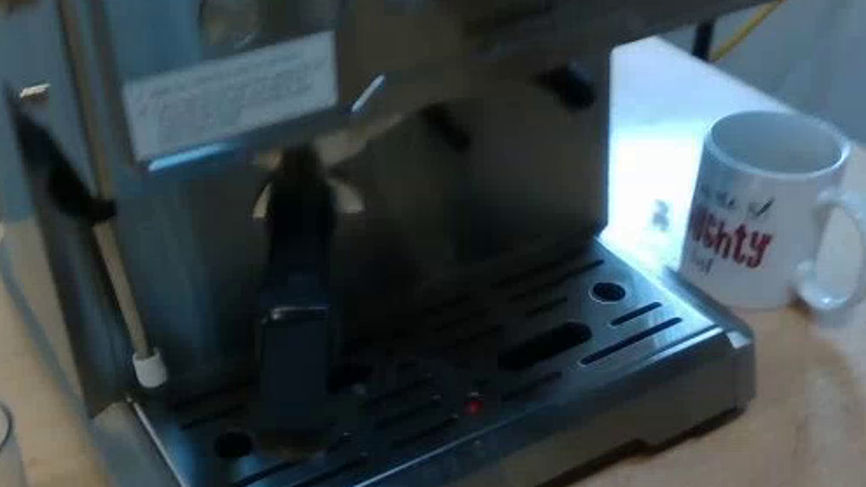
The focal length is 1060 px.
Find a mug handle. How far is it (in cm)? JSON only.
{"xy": [858, 206], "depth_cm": 59.1}
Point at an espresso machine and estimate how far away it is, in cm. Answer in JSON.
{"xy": [295, 154], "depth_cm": 38.7}
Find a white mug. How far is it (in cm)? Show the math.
Pixel: (769, 191)
Endpoints: (774, 307), (806, 116)
Size in the image = √((806 - 774)² + (307 - 116)²) = 194 px
Actual size ≈ 11.7 cm
Depth = focal length × actual size / size in the image = 1060 × 11.7 / 194 = 63.9 cm
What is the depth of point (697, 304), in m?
0.564
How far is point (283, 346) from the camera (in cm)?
32.1
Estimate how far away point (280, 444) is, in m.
0.300
